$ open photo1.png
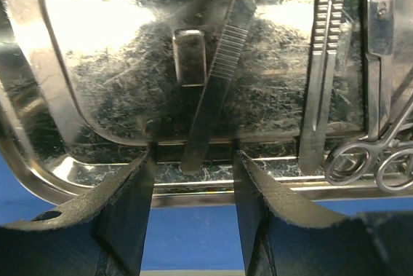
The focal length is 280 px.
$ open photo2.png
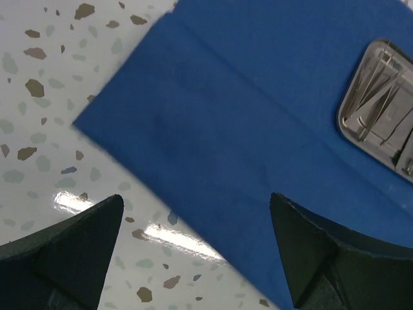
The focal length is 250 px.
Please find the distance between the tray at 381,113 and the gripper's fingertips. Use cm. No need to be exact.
~36 cm
